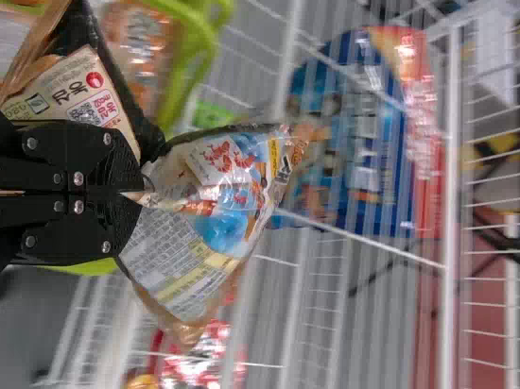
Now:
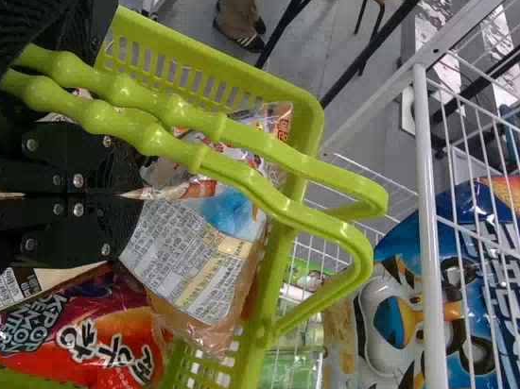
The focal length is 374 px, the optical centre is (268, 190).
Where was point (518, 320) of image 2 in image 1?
[364, 138]
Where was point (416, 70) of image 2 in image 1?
out of view
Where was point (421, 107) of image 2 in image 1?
out of view
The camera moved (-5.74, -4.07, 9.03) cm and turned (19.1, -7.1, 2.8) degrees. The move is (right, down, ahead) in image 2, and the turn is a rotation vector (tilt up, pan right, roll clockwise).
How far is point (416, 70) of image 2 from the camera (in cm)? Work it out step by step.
In image 1: out of view, so can't triangulate
Depth by eye ≈ 36.7 cm
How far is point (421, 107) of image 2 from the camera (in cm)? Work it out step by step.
In image 1: out of view, so can't triangulate
Depth by eye ≈ 33.4 cm
